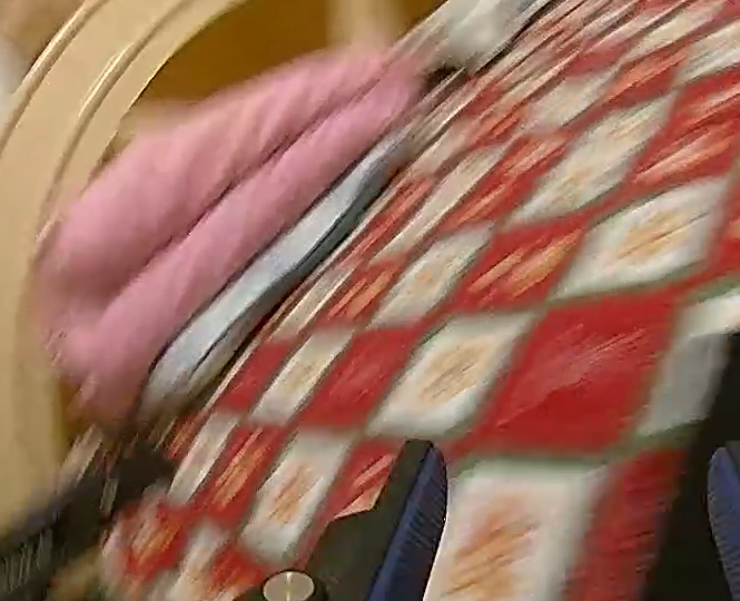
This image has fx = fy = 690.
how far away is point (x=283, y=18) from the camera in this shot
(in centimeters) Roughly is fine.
About 126 cm.

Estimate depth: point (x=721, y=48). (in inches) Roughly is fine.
It's 19 in away.

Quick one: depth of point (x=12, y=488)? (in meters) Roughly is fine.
Somewhere near 0.93 m.

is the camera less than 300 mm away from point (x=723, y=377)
yes

